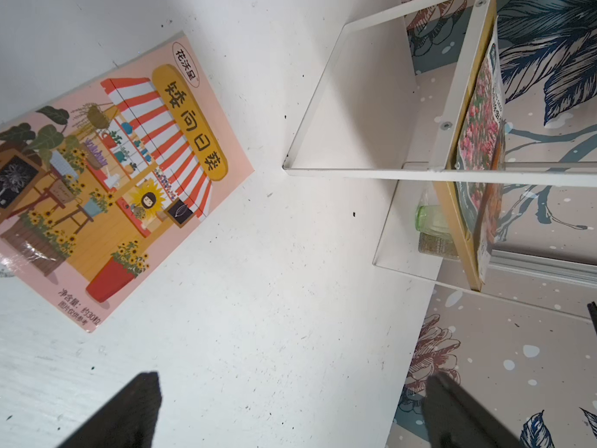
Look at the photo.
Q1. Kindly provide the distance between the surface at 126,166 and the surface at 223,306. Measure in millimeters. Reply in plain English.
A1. 143 mm or so.

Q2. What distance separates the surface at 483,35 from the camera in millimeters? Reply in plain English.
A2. It's about 250 mm away.

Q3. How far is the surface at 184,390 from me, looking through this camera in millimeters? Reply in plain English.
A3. Approximately 254 mm.

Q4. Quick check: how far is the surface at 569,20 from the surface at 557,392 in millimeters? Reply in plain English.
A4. Estimated: 709 mm.

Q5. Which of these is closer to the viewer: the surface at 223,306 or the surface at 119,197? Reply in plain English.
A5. Looks like the surface at 119,197.

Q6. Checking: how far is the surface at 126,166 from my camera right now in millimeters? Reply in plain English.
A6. It's 195 mm away.

